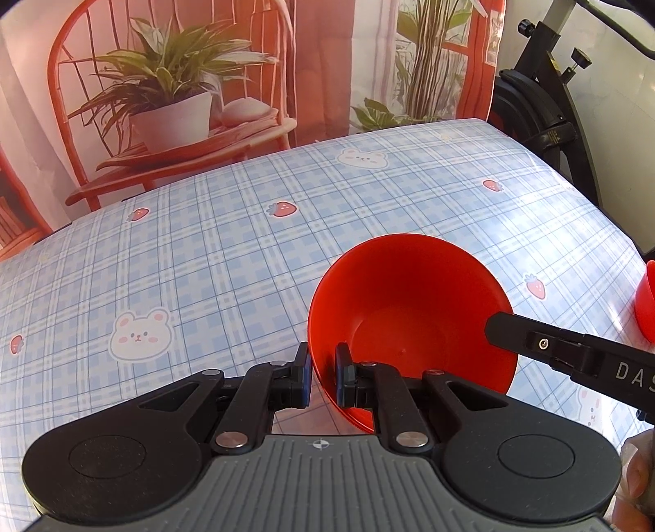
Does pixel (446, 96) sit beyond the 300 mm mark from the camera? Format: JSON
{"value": true}
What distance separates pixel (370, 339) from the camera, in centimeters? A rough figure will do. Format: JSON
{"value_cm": 19}
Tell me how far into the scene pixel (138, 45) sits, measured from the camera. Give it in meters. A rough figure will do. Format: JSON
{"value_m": 0.28}
